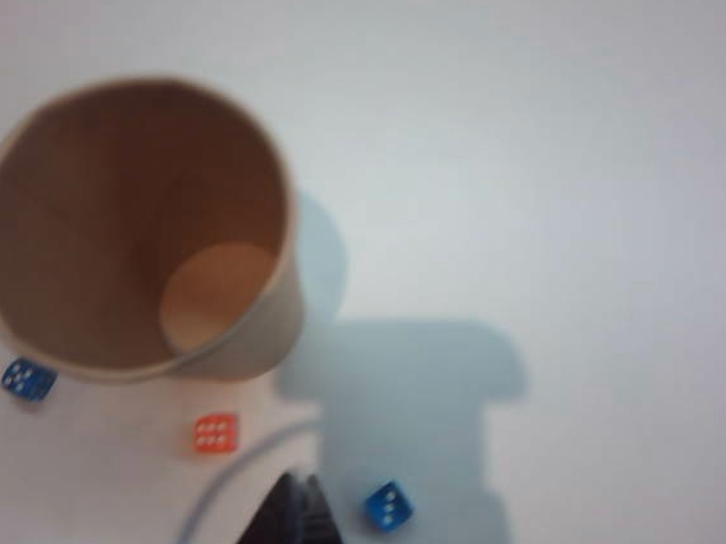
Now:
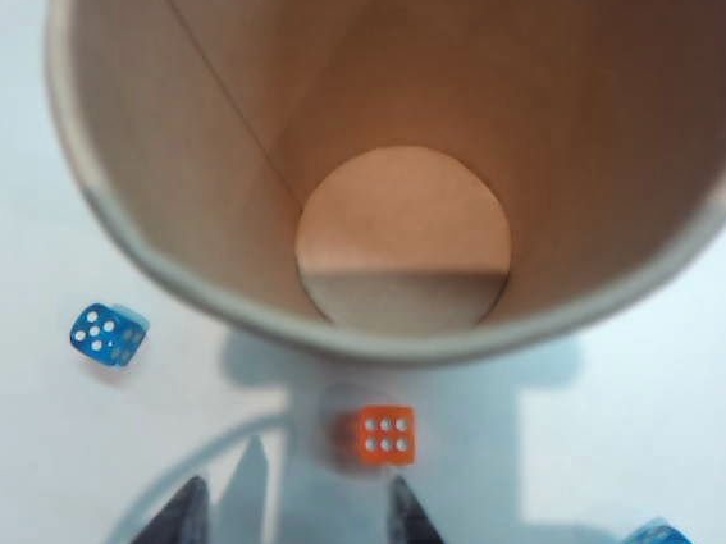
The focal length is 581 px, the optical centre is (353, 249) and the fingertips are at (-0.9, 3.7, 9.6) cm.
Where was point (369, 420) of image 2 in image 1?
[200, 426]
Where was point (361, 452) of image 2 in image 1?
[195, 447]
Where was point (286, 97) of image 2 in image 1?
[132, 231]
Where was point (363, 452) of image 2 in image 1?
[197, 449]
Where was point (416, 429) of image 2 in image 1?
[238, 430]
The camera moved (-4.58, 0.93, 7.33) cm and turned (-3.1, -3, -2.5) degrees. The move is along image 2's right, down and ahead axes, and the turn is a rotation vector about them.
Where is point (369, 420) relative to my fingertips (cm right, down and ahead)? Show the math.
In image 1: (200, 426)
Lens distortion: small
With the camera's turn undone = (200, 426) rotated by (3.1, 3, 2.5) degrees = (227, 384)
Shift in x = 227 − 369 = -142 px
Pixels from centre = 227 − 353 = -126 px
Depth = (focal length × move right − pixels from centre × move ahead) / shift = (581 × (-4.58) − (-126) × 7.33) / (-142) = (-2660.98 − (-923.58)) / (-142) = -1737.4 / (-142) = 12.2 cm
Right of the camera = (x − centre x) × depth / focal length = (369 − 353) × 12.2 / 581 = 0.3 cm
Down from the camera = (y − centre y) × depth / focal length = (420 − 249) × 12.2 / 581 = 3.6 cm
From the fingertips = (right, down, depth) − fingertips = (0.3, 3.6, 12.2) − (-0.9, 3.7, 9.6) = (1.2, -0.1, 2.6) cm
Between the fingers? no
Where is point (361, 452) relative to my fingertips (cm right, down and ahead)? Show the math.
In image 1: (195, 447)
Lens distortion: small
With the camera's turn undone = (195, 447) rotated by (3.1, 3, 2.5) degrees = (222, 404)
Shift in x = 222 − 361 = -139 px
Pixels from centre = 222 − 353 = -131 px
Depth = (focal length × move right − pixels from centre × move ahead) / shift = (581 × (-4.58) − (-131) × 7.33) / (-139) = (-2660.98 − (-960.23)) / (-139) = -1700.75 / (-139) = 12.2 cm
Right of the camera = (x − centre x) × depth / focal length = (361 − 353) × 12.2 / 581 = 0.2 cm
Down from the camera = (y − centre y) × depth / focal length = (452 − 249) × 12.2 / 581 = 4.3 cm
From the fingertips = (right, down, depth) − fingertips = (0.2, 4.3, 12.2) − (-0.9, 3.7, 9.6) = (1.1, 0.6, 2.6) cm
Between the fingers? no
